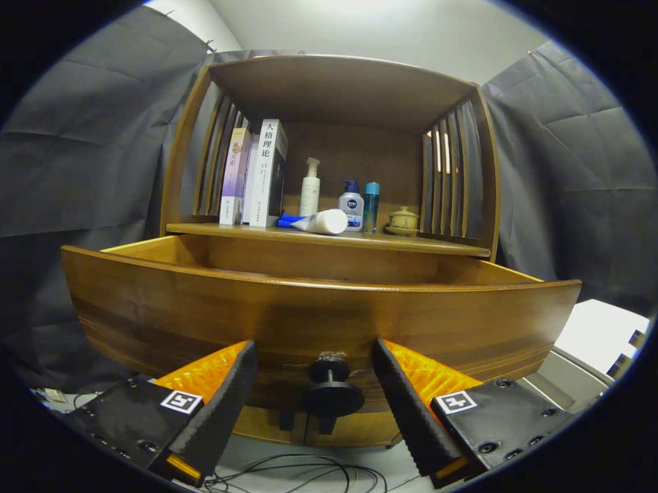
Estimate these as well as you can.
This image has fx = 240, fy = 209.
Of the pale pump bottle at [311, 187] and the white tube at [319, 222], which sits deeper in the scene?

The pale pump bottle.

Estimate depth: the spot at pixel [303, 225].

405 millimetres.

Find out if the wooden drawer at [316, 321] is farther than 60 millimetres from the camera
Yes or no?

Yes.

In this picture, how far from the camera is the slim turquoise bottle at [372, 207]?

569 millimetres.

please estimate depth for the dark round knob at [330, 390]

103 millimetres.

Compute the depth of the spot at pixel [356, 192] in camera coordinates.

558 millimetres.

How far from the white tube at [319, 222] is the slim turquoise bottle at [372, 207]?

262 millimetres.

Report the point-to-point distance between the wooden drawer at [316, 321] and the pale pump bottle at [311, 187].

469 millimetres.

